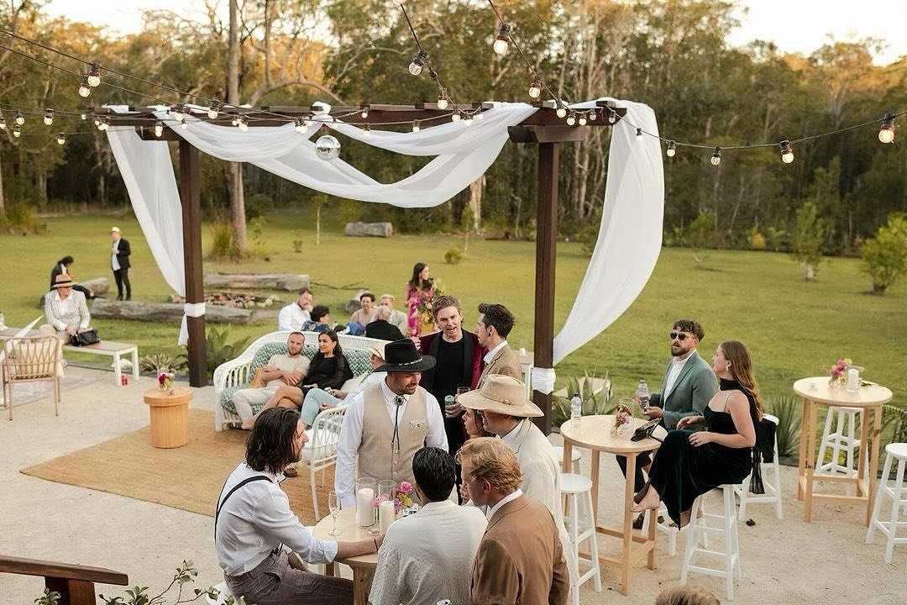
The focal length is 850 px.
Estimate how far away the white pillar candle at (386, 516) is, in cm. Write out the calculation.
Edge pixels: (383, 500), (384, 533)
Real size ≈ 14.2 cm
Size in the image = √((384 - 383)² + (533 - 500)²) = 33 px
Depth = focal length × real size / size in the image = 850 × 14.2 / 33 = 365.8 cm
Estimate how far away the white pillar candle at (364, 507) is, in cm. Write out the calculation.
Edge pixels: (365, 487), (365, 527)
Real size ≈ 17.4 cm
Size in the image = 527 - 487 = 40 px
Depth = focal length × real size / size in the image = 850 × 17.4 / 40 = 369.7 cm
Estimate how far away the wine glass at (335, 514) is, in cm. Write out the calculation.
Edge pixels: (334, 491), (334, 537)
Real size ≈ 20.0 cm
Size in the image = 537 - 491 = 46 px
Depth = focal length × real size / size in the image = 850 × 20.0 / 46 = 369.6 cm
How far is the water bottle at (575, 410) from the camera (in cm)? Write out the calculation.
Edge pixels: (576, 393), (576, 427)
Real size ≈ 19.7 cm
Size in the image = 427 - 393 = 34 px
Depth = focal length × real size / size in the image = 850 × 19.7 / 34 = 492.5 cm
